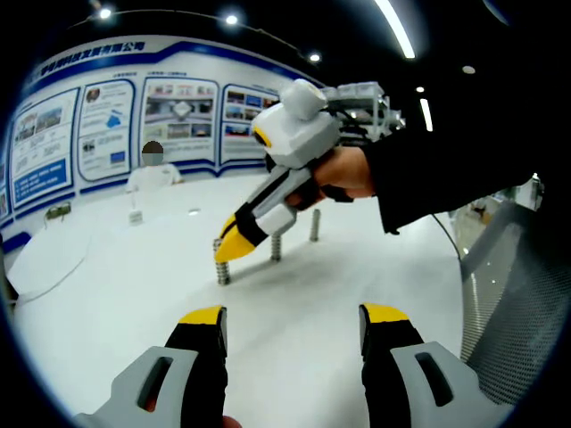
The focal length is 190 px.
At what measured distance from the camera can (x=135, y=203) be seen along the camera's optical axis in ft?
1.73

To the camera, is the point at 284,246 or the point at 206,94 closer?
the point at 284,246

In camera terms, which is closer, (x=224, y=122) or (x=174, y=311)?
(x=174, y=311)

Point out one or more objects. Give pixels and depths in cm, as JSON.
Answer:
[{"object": "white table", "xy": [135, 294], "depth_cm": 16.1}]

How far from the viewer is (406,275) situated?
9.21 inches

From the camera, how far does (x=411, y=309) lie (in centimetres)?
16.9

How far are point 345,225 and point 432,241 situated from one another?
0.22 metres

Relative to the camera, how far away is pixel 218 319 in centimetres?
8.6

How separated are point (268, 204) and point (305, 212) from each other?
337 mm

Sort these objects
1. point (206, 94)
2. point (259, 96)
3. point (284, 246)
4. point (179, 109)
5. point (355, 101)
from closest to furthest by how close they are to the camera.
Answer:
point (284, 246), point (179, 109), point (206, 94), point (355, 101), point (259, 96)

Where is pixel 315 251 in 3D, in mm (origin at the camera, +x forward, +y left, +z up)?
(304, -42, -54)

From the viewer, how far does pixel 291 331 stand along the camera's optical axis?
0.15 metres

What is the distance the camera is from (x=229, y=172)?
2.38 metres

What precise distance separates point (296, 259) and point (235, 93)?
2564 mm

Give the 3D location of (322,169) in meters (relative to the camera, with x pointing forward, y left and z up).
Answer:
(0.169, -0.031, 0.046)

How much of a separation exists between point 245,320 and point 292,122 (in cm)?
19.1

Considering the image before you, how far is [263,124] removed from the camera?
0.16 m

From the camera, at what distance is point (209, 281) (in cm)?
21.4
